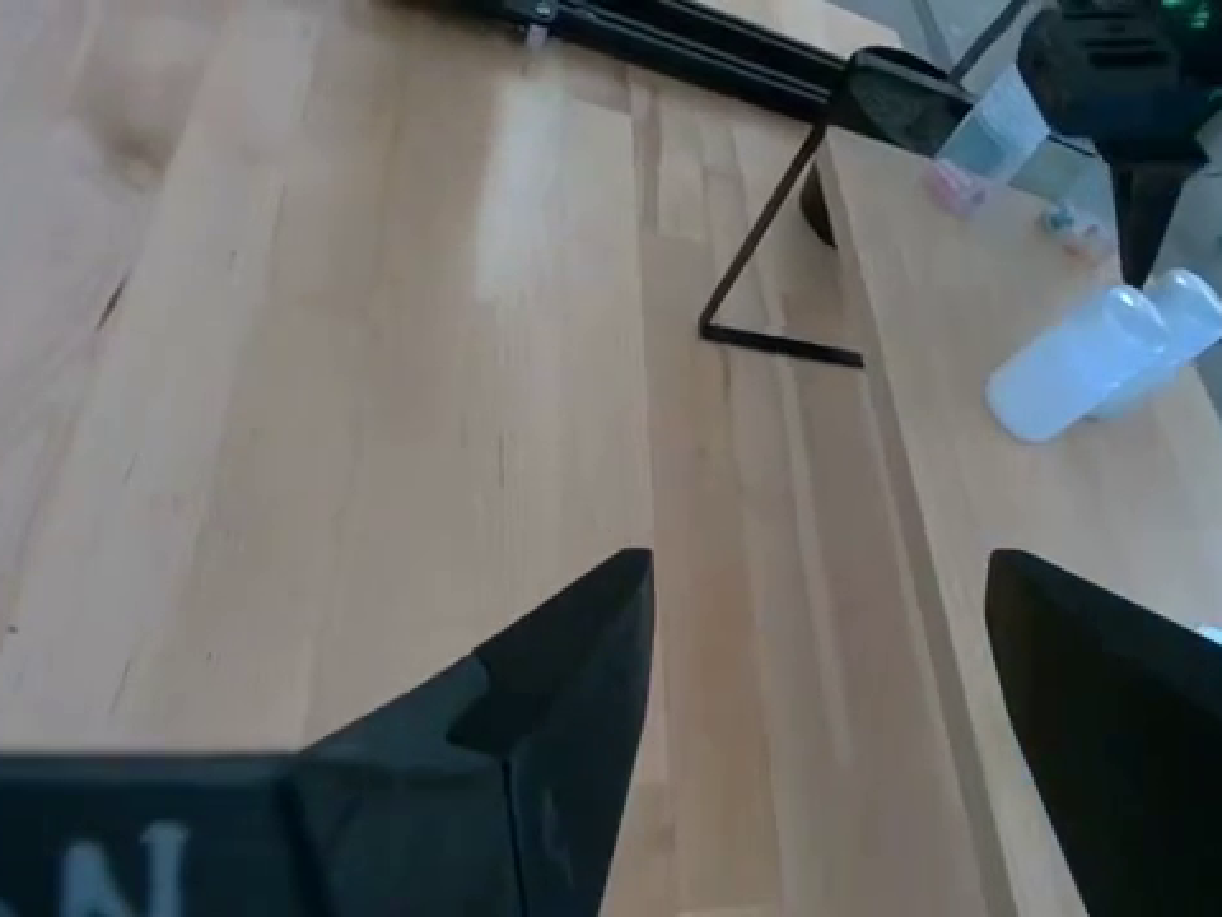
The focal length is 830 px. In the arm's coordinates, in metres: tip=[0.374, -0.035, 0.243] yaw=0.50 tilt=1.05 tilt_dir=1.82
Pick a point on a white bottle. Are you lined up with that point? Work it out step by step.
White bottle: at (1106, 357)
Going straight down, the gripper lands at: (478, 885)
Gap right in the picture ≈ 0.153 m
Gap up in the picture ≈ 0.147 m
Picture right, in the arm's axes = (cos(yaw), sin(yaw)) = (cos(0.50), sin(0.50)) = (0.878, 0.479)
Picture up, in the arm's axes = (-sin(yaw), cos(yaw)) = (-0.479, 0.878)
Move = gap right * picture right + gap up * picture up = 0.153 * (0.878, 0.479) + 0.147 * (-0.479, 0.878) = (0.064, 0.202) m
Goal = tip + move = (0.374, -0.035) + (0.064, 0.202) = (0.438, 0.167) m
Length of the move = sqrt(0.064^2 + 0.202^2) = 0.212 m
Lined up (within 0.02 m)? 0.212 >= 0.02, so no
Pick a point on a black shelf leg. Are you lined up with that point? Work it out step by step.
Black shelf leg: at (752, 243)
Going straight down, the gripper lands at: (478, 885)
Gap right in the picture ≈ 0.072 m
Gap up in the picture ≈ 0.295 m
Picture right, in the arm's axes = (cos(yaw), sin(yaw)) = (cos(0.50), sin(0.50)) = (0.878, 0.479)
Picture up, in the arm's axes = (-sin(yaw), cos(yaw)) = (-0.479, 0.878)
Move = gap right * picture right + gap up * picture up = 0.072 * (0.878, 0.479) + 0.295 * (-0.479, 0.878) = (-0.078, 0.293) m
Goal = tip + move = (0.374, -0.035) + (-0.078, 0.293) = (0.296, 0.258) m
Length of the move = sqrt((-0.078)^2 + 0.293^2) = 0.303 m
Lined up (within 0.02 m)? 0.303 >= 0.02, so no
